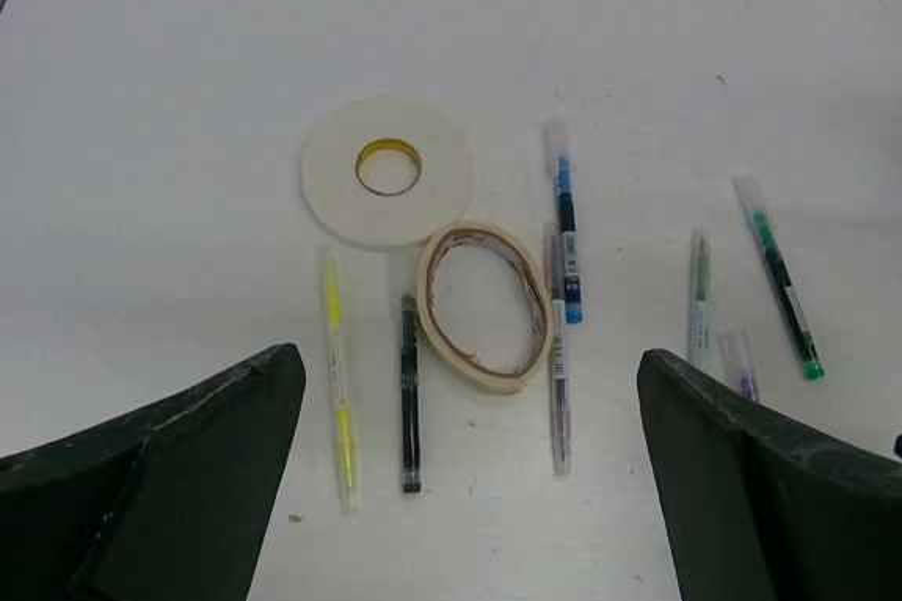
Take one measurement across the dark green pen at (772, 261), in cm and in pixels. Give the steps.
Real size ≈ 14.3 cm
Edges: (742, 176), (815, 378)
Size in pixels = √((815 - 742)² + (378 - 176)²) = 215 px
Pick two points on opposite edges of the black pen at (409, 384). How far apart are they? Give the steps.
Real size ≈ 11.2 cm
Edges: (408, 295), (411, 493)
Size in pixels = √((411 - 408)² + (493 - 295)²) = 198 px
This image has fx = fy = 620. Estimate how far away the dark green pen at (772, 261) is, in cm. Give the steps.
Distance = focal length · real size / size in pixels = 620 · 14.3 / 215 = 41.2 cm
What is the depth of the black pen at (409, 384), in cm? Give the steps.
Distance = focal length · real size / size in pixels = 620 · 11.2 / 198 = 35.1 cm
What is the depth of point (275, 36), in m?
0.426
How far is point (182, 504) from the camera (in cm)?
9.5
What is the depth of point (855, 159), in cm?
43.7
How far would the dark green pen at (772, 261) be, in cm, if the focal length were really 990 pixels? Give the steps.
Distance = focal length · real size / size in pixels = 990 · 14.3 / 215 = 65.8 cm
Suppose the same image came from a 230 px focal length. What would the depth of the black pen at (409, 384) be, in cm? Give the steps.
Distance = focal length · real size / size in pixels = 230 · 11.2 / 198 = 13.0 cm
